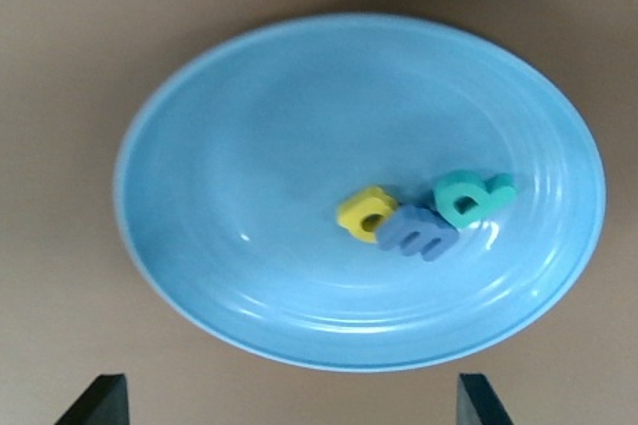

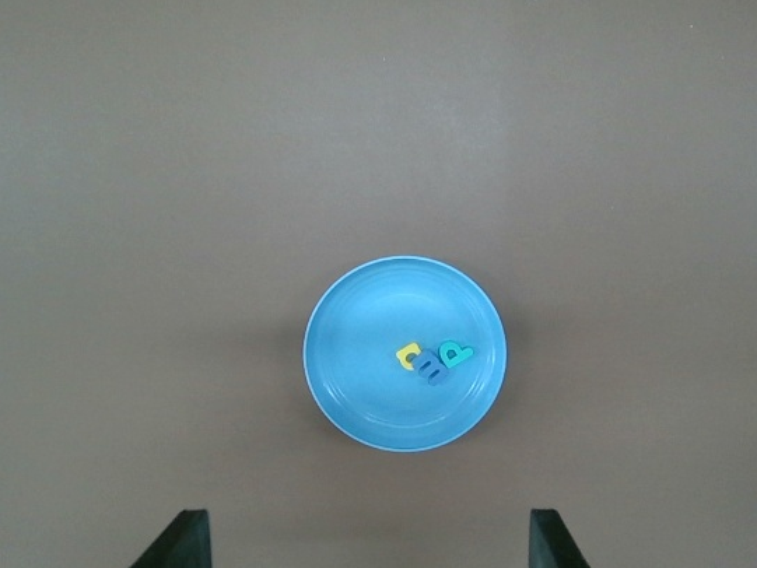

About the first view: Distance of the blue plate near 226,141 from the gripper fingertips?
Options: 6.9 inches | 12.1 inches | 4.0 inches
4.0 inches
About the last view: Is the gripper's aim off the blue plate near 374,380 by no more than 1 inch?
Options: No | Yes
No
